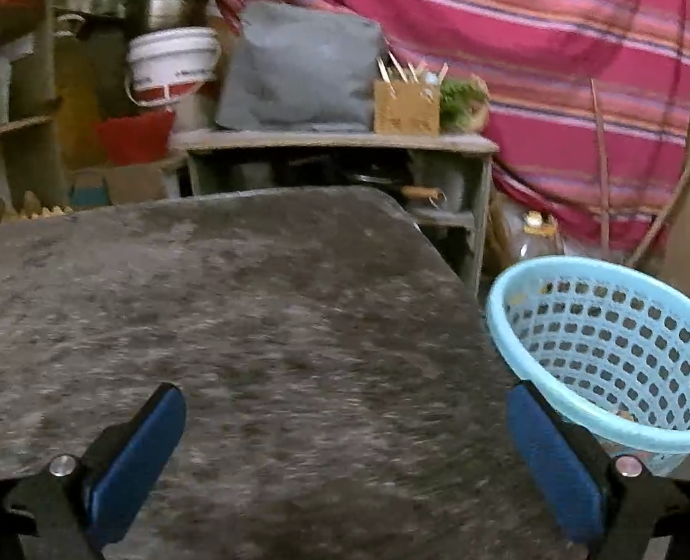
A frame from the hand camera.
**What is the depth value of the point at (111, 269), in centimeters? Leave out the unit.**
38.2

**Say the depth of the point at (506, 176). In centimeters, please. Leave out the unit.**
123.9

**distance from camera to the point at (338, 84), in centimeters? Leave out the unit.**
86.9

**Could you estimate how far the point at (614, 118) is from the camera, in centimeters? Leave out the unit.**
108.3

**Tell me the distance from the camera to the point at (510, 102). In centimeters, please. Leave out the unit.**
112.0

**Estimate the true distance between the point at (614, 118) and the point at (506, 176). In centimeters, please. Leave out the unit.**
49.9

